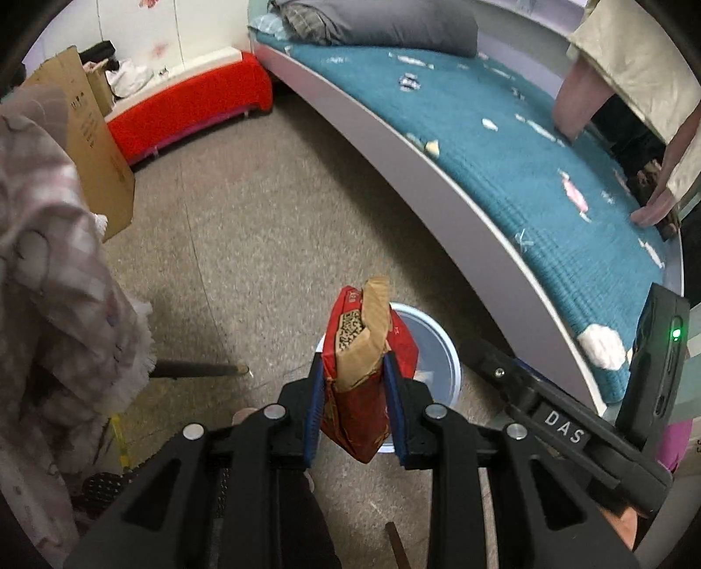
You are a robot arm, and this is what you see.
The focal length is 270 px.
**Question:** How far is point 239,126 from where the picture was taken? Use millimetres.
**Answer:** 1081mm.

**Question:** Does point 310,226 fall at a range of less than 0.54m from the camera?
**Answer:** No.

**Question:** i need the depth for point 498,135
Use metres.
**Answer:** 0.471m.

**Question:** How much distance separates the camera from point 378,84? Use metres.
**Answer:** 0.527m.

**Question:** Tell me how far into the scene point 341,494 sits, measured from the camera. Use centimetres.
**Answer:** 53.5cm.

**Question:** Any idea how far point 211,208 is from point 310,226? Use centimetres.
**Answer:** 39.0cm.

